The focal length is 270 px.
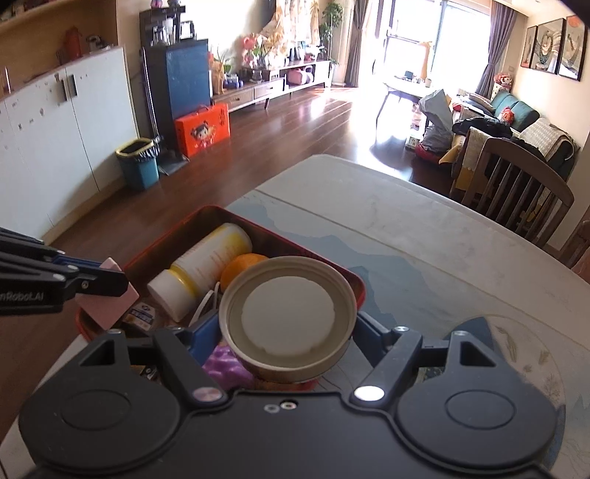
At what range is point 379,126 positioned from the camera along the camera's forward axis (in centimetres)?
274.7

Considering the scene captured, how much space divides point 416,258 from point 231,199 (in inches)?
55.65

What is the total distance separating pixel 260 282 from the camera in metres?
0.152

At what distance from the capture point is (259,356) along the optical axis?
0.398ft

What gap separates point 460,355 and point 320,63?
419.3cm

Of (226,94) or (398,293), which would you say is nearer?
(398,293)

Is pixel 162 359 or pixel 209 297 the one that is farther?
pixel 209 297

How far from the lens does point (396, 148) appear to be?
7.783ft

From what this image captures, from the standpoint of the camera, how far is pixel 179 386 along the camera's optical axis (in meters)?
0.060

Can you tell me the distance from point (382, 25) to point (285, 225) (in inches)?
193.62

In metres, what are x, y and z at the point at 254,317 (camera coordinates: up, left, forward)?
(-0.033, 0.017, 0.136)

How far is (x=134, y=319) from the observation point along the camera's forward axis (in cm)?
21.7

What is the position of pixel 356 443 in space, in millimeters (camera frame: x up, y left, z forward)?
(-37, -13, 42)

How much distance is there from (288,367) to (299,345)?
0.041 ft

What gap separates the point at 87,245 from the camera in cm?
127.6

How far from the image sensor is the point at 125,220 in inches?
56.24

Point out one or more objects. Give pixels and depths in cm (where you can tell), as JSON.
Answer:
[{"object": "flat pink block", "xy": [107, 306], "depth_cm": 16.3}, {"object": "round can", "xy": [288, 313], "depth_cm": 13.6}, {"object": "round patterned mat", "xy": [524, 353]}, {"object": "red-walled box", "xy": [166, 235], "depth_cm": 24.8}, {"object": "teal bin", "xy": [138, 165], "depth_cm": 148.6}, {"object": "orange case", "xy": [203, 129], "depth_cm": 192.2}]

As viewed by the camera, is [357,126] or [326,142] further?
[357,126]
